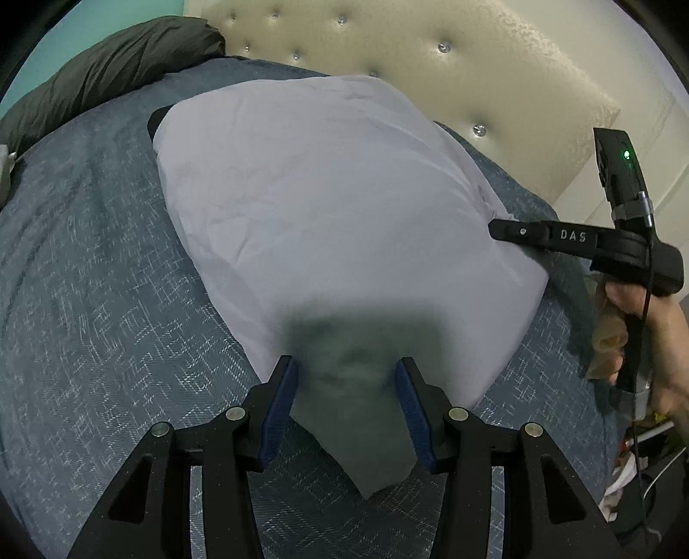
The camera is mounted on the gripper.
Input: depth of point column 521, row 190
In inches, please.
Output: 10.7
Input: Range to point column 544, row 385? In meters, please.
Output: 0.150
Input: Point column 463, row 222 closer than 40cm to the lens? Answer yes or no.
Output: yes
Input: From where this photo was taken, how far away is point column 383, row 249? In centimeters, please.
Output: 14.0
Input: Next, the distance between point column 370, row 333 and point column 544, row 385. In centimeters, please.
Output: 15.1
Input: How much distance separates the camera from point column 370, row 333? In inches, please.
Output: 4.9
